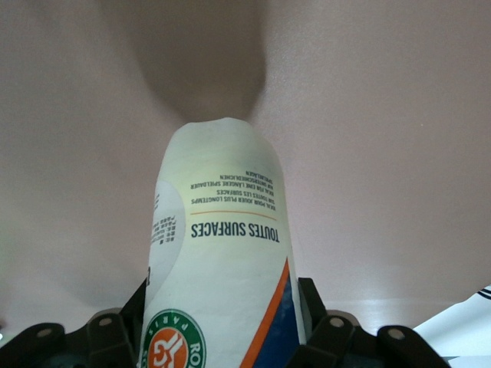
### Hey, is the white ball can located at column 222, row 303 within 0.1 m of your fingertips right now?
yes

